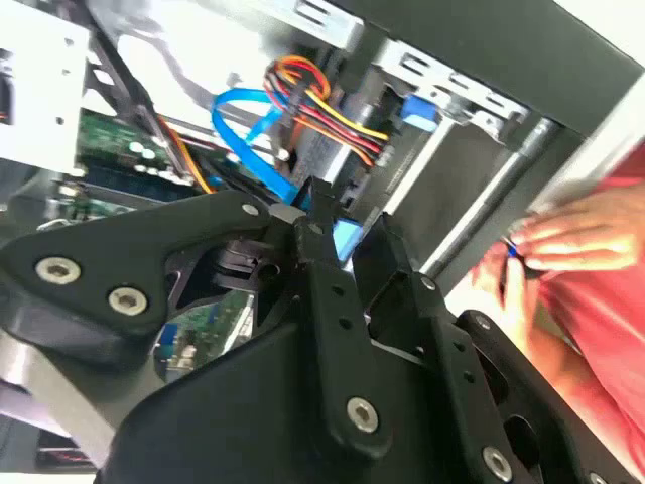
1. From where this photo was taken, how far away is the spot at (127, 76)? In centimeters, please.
19.5
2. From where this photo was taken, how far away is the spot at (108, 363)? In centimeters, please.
6.4
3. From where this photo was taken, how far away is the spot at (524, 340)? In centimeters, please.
46.4
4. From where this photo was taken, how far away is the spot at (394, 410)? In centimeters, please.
7.5
